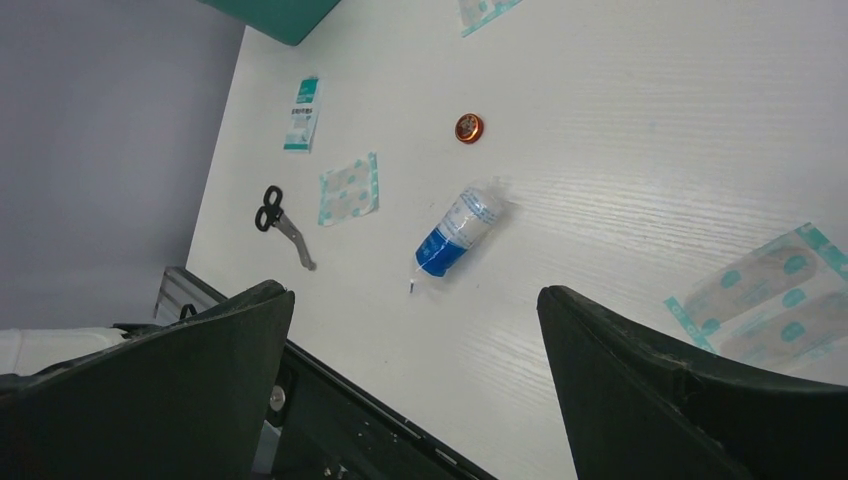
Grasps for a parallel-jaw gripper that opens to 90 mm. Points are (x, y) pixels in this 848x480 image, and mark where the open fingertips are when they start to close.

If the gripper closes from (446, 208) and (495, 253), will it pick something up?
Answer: Yes

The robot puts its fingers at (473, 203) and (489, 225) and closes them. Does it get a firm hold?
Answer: No

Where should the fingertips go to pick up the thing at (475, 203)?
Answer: [[445, 204], [490, 260]]

